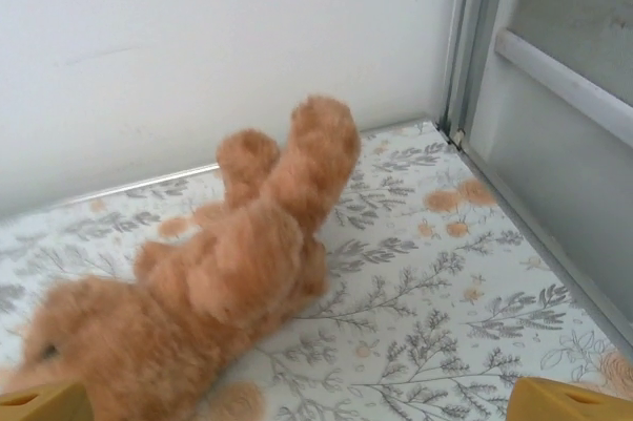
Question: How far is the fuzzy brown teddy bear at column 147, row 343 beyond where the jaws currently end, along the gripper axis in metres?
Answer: 0.112

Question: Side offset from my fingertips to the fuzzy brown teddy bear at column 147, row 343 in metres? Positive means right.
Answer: -0.083

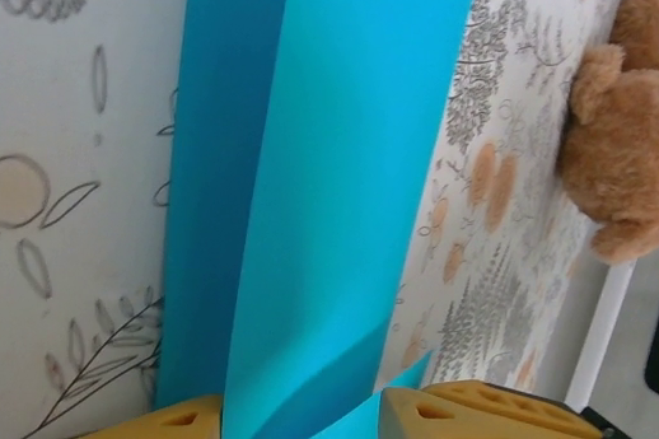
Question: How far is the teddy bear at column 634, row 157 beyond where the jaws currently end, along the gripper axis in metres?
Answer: 0.213

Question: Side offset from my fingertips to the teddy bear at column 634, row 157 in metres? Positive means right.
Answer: +0.194

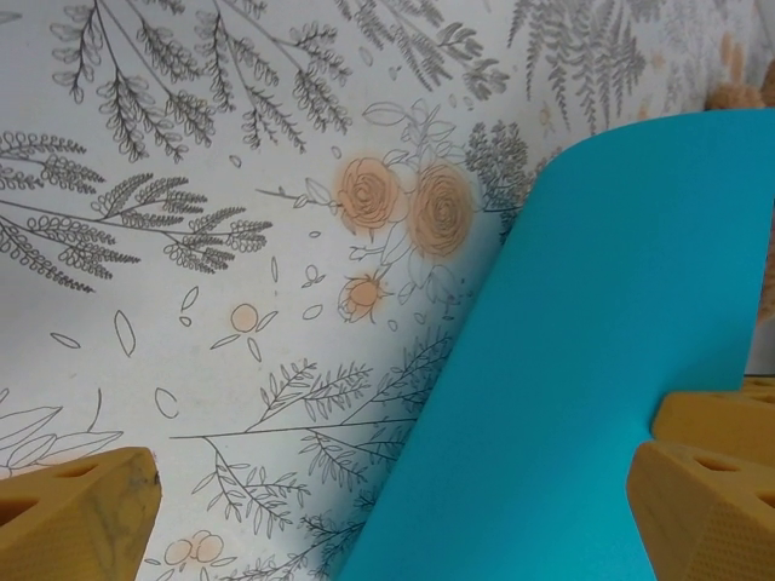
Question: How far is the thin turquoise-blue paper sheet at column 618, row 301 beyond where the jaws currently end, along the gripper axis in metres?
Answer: 0.071

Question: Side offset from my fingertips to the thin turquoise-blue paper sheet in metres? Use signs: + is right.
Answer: +0.075

